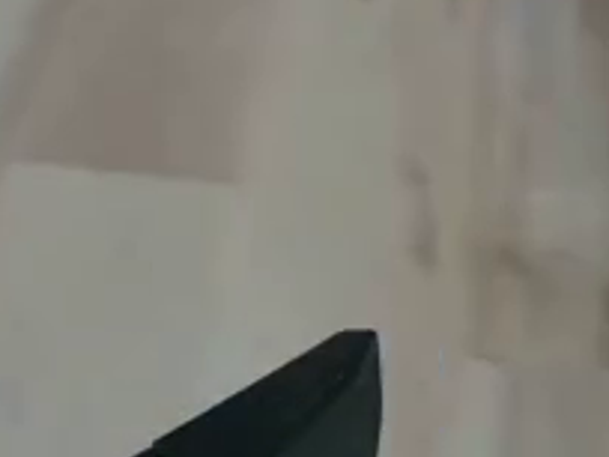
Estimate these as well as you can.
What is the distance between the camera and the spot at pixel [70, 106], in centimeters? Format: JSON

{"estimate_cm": 20.0}

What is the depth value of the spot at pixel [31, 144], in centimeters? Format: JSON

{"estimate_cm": 19.5}

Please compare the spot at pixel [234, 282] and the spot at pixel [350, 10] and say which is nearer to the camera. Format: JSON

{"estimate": "spot at pixel [234, 282]"}

